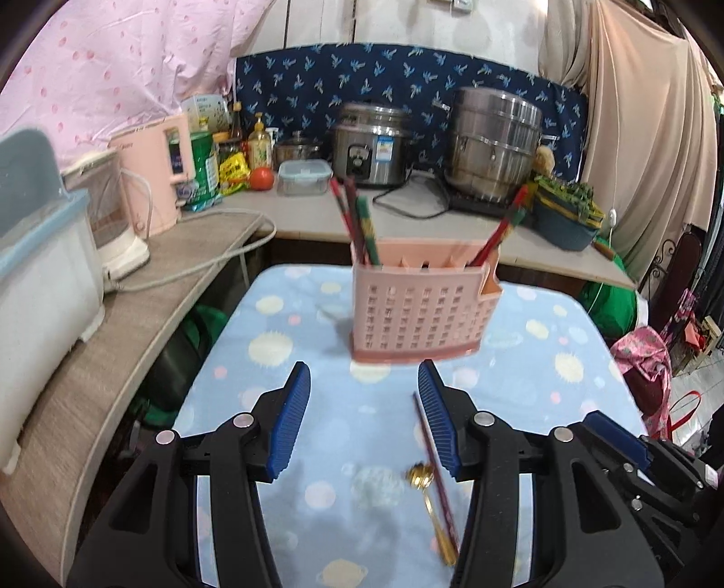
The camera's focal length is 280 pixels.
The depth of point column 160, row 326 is 28.6 cm.
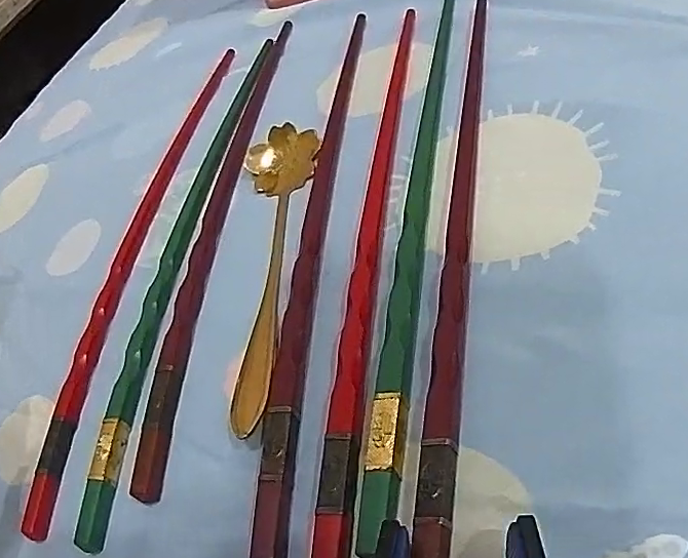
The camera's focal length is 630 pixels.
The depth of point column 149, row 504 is 16.4 cm.
